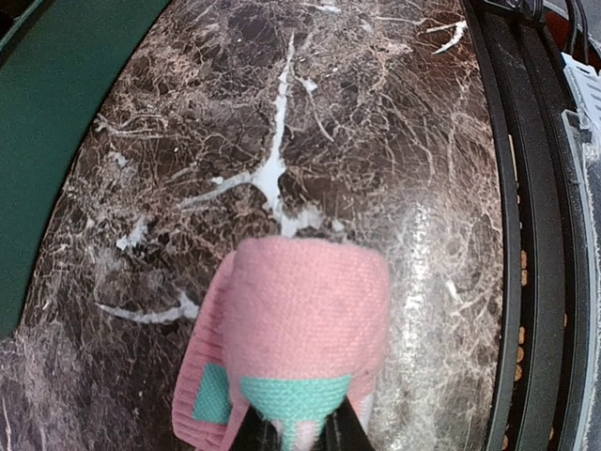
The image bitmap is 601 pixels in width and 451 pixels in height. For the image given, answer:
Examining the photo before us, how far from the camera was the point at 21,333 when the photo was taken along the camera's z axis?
0.125 meters

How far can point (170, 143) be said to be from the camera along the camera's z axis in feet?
0.502

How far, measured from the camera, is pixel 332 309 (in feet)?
0.253

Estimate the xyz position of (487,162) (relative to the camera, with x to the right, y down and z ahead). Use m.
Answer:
(0.098, -0.033, 0.140)

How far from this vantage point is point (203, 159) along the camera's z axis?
149 millimetres

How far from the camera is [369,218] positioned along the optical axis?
0.135 metres

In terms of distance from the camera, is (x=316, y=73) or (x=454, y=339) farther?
(x=316, y=73)

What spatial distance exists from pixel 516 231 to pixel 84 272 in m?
0.209

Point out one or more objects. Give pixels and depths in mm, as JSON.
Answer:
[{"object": "rolled pink sock", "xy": [302, 315], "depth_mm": 75}]

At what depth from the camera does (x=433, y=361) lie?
11.4cm

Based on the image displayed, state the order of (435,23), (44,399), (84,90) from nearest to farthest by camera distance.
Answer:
(44,399) → (84,90) → (435,23)

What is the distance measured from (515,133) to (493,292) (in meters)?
0.092

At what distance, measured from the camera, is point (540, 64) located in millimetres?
163

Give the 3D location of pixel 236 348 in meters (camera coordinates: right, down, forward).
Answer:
(-0.014, 0.031, 0.077)

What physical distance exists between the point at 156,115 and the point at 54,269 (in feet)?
0.326

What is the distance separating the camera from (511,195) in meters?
0.134

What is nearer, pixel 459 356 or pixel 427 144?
pixel 459 356

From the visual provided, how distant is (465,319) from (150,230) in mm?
144
